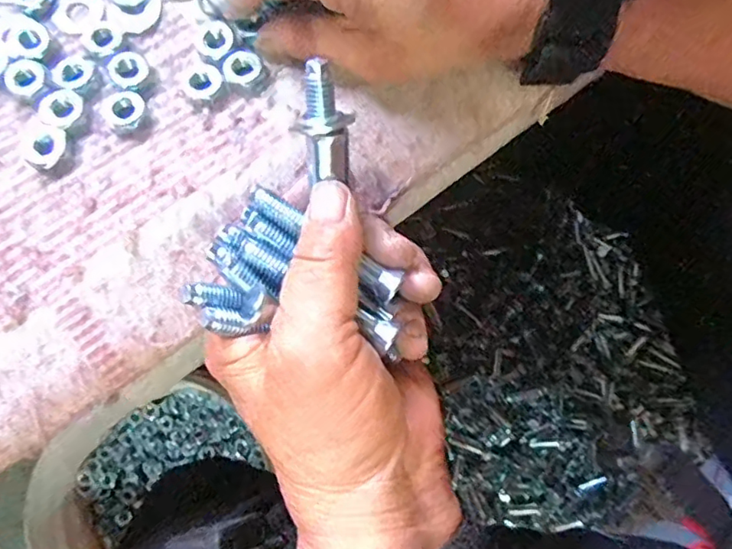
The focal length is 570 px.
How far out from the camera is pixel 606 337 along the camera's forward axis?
662 mm

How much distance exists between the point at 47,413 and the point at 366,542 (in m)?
0.12

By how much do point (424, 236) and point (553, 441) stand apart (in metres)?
0.26

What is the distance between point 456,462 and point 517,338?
151 millimetres

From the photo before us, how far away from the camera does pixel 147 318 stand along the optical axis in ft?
0.68

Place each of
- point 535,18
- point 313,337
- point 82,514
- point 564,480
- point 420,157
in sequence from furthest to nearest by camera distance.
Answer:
point 564,480 → point 82,514 → point 420,157 → point 535,18 → point 313,337

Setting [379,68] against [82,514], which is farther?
[82,514]

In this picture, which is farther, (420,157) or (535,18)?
(420,157)

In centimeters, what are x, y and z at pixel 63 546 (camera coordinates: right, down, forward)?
(-27.4, 24.6, 51.7)

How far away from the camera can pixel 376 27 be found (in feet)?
0.65

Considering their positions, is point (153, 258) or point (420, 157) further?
point (420, 157)

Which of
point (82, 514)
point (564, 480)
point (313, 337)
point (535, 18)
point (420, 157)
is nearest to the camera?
point (313, 337)

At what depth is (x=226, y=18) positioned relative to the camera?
0.24m

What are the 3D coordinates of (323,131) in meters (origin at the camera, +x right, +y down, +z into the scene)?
(-0.013, -0.044, 0.176)

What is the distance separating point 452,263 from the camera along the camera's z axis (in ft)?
2.06

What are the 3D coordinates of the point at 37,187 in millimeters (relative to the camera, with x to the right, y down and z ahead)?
(-127, -34, 221)

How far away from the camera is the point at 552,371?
596 millimetres

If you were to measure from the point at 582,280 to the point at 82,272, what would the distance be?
0.59 metres

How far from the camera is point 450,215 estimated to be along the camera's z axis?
665 mm

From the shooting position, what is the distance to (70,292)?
0.20 m

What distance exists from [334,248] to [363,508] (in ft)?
0.26

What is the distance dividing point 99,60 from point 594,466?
595 mm

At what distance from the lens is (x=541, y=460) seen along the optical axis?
601mm
